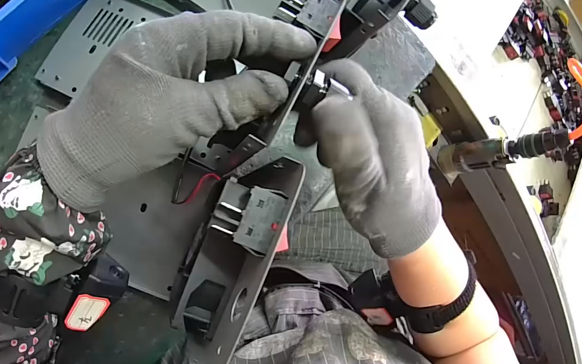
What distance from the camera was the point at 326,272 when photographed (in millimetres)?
436

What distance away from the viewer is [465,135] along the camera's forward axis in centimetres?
47.4

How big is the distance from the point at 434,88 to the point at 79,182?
452 millimetres

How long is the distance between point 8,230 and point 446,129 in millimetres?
526

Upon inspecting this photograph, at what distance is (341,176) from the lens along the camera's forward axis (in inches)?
6.93

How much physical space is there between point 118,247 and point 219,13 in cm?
21.4

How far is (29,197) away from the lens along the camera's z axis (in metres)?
0.136

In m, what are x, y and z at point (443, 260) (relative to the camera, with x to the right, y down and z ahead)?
(0.112, 0.054, 0.239)

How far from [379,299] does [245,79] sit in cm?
22.3

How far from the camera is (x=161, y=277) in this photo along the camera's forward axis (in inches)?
11.18

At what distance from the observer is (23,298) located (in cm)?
15.2

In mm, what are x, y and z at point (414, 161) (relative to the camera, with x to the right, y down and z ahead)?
(72, -13, 199)

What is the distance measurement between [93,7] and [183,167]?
0.189 meters

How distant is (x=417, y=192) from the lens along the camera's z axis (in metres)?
0.206

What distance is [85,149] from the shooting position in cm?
14.2

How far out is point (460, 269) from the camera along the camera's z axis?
0.262 meters

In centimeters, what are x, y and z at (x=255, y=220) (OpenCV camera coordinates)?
(-1.6, 1.7, 15.8)
